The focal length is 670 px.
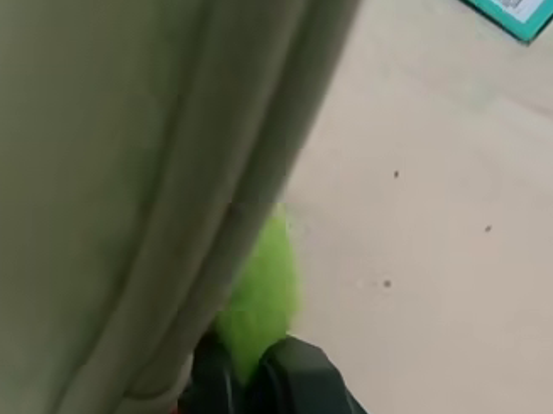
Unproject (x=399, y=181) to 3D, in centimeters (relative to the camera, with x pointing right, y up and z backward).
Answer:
(4.2, 0.8, -24.4)

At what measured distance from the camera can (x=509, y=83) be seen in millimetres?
341

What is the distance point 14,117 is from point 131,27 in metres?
0.013

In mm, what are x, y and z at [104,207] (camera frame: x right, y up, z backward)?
(-15, 0, -57)

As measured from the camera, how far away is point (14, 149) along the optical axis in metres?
0.054

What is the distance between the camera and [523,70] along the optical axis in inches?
14.14

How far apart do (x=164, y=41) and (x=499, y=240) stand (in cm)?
21.5

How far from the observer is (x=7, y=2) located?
0.049 metres

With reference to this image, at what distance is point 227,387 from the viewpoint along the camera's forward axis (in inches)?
2.76

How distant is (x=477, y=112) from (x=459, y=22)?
3.08 inches

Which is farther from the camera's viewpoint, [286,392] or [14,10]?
[286,392]

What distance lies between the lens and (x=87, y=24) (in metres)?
0.049

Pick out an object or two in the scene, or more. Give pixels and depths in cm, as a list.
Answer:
- green plush keychain [259,306]: 8.4 cm

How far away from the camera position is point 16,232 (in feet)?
0.191

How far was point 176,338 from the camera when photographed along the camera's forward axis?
6.1 centimetres

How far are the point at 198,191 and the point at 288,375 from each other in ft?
0.087
